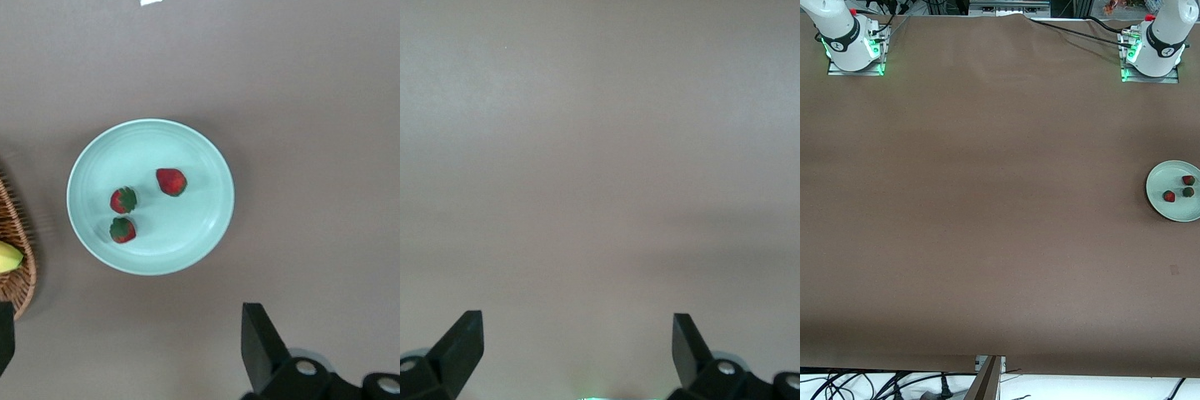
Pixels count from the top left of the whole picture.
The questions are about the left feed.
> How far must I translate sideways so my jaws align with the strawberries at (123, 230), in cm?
2.7 centimetres left
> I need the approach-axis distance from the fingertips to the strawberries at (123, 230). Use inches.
about 11.6 inches
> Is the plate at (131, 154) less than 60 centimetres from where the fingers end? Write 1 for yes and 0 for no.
1
